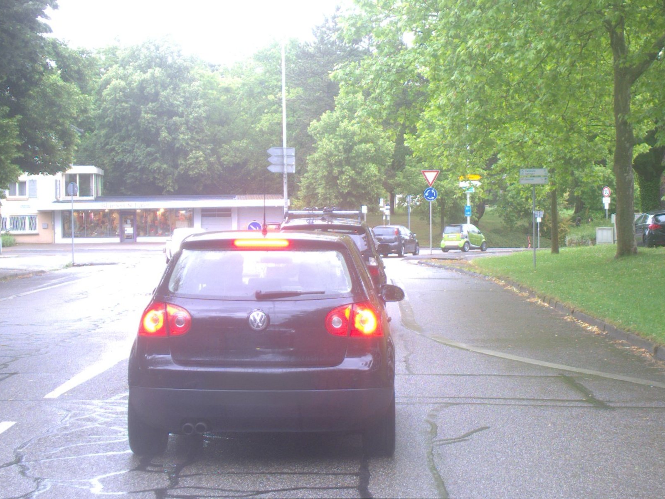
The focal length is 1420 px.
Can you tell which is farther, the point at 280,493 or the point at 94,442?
the point at 94,442

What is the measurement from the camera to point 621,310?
879 inches

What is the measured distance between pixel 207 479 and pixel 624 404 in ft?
17.0

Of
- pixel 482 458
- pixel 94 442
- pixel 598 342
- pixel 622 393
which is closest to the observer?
pixel 482 458

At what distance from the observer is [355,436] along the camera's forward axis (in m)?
8.63

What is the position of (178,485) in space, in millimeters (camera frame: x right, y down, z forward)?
(-915, 1388, 8446)

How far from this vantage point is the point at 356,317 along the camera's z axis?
28.4 ft

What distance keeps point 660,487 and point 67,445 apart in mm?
4001

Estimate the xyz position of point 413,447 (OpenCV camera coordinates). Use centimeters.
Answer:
(56, 137, 989)

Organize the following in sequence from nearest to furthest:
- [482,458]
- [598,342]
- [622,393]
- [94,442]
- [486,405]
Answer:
[482,458]
[94,442]
[486,405]
[622,393]
[598,342]

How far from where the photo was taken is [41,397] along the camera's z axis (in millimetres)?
12395

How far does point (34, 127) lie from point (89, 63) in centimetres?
478

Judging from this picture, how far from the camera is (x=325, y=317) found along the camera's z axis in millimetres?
8561

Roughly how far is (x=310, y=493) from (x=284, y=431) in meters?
0.49

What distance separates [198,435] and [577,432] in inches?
137

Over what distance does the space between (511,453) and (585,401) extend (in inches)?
121

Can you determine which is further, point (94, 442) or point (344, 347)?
point (94, 442)

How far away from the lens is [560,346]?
18627 millimetres

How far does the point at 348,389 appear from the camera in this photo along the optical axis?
28.1 ft

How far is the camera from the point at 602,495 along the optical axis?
8121mm

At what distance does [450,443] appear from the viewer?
1000 cm

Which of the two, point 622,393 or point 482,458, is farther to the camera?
point 622,393

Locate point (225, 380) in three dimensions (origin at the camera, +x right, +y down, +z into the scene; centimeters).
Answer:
(-64, 78, 848)
